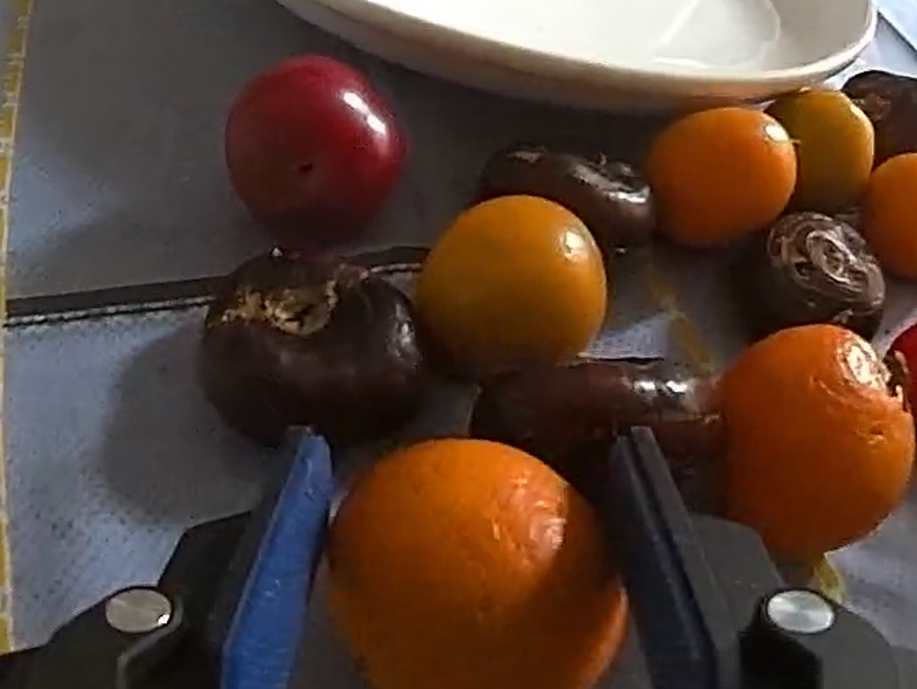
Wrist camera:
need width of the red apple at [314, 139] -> 4.0cm
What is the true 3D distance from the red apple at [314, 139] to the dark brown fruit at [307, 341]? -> 4.6cm
